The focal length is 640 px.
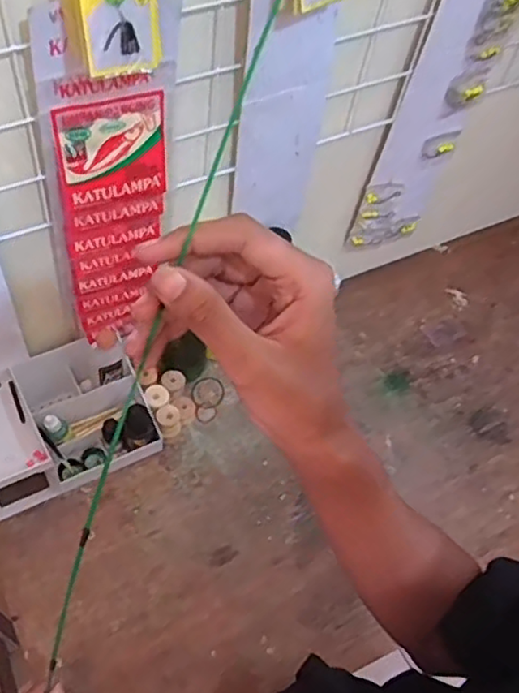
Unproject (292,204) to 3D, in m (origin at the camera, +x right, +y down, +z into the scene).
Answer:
(0.036, -0.164, 0.797)

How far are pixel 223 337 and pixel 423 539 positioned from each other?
0.215 m

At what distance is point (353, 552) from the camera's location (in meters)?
0.411

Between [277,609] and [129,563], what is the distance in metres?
0.185

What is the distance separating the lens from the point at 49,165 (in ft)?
1.894

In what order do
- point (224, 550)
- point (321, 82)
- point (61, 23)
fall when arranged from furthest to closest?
1. point (224, 550)
2. point (321, 82)
3. point (61, 23)

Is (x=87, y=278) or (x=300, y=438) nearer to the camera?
(x=300, y=438)

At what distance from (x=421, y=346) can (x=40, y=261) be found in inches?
21.87

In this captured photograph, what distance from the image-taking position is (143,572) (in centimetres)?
72.9

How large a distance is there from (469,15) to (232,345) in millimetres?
555

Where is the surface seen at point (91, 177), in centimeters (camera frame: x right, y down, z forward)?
(-15.3, -15.0, 58.8)

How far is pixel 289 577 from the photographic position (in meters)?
0.749

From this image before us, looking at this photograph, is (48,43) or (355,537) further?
(48,43)

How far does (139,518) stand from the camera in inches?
30.09

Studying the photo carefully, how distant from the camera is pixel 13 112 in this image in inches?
21.37

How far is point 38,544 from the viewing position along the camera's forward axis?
2.373 ft

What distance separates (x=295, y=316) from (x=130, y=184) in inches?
14.17

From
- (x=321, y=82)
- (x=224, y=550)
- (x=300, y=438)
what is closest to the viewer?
(x=300, y=438)

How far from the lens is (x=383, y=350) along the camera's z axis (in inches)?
38.35

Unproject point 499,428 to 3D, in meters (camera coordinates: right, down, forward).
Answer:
(0.328, 0.117, 0.909)

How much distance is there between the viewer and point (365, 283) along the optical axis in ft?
3.352

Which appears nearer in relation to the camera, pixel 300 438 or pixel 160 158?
pixel 300 438

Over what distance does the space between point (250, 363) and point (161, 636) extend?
517mm
